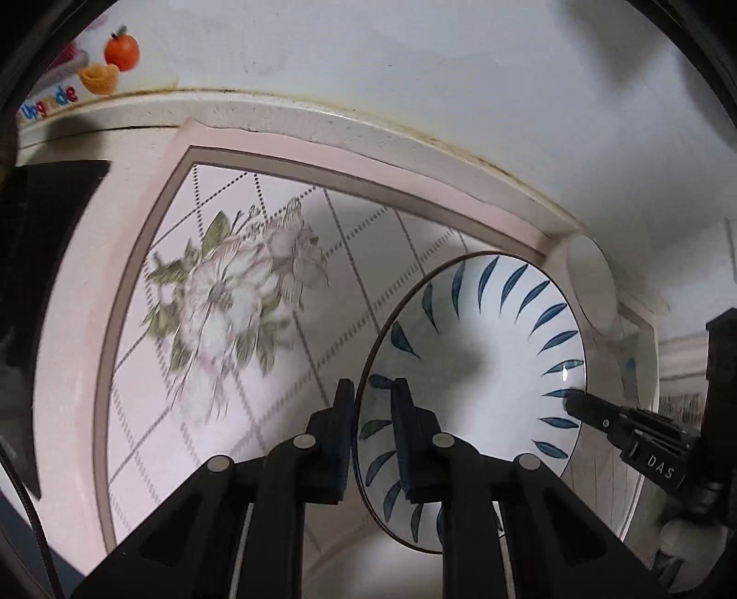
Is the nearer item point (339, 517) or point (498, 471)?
point (498, 471)

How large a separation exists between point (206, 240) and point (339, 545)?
274mm

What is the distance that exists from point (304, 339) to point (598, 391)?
295 millimetres

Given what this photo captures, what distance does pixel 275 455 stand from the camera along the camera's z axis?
0.226ft

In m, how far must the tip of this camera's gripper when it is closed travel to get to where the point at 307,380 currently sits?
0.083

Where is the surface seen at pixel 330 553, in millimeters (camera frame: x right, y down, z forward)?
(-33, 199, 169)

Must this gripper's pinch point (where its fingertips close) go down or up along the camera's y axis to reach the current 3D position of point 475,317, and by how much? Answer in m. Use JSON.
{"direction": "up", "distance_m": 0.032}

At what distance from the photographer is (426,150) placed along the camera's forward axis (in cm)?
23.3

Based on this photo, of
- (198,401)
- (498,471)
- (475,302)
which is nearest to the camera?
(498,471)

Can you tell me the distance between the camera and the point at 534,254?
291mm

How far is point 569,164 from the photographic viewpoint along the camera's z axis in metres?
0.202

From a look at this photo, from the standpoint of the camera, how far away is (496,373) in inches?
6.09

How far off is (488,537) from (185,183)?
0.996 feet

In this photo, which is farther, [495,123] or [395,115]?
[395,115]

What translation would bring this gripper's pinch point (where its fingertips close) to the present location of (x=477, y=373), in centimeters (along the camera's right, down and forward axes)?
(6.1, 0.0, 2.1)

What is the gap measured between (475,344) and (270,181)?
0.214 metres

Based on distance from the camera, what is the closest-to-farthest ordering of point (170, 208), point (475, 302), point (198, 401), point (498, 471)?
point (498, 471), point (475, 302), point (198, 401), point (170, 208)

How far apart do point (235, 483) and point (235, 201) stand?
0.222 m

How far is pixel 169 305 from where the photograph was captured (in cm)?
18.0

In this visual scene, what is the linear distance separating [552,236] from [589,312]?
11.9 centimetres

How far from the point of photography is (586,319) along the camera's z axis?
21.7 cm

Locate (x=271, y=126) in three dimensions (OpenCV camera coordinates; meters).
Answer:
(-0.099, -0.183, 0.223)

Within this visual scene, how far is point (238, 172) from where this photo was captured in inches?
8.57

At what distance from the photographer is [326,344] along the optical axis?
0.208 meters

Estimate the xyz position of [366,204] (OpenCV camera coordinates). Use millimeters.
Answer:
(-4, -97, 243)

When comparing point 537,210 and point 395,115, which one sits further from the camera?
point 537,210

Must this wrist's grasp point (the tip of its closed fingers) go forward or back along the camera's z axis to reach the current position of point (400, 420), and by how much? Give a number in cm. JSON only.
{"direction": "back", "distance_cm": 4.4}
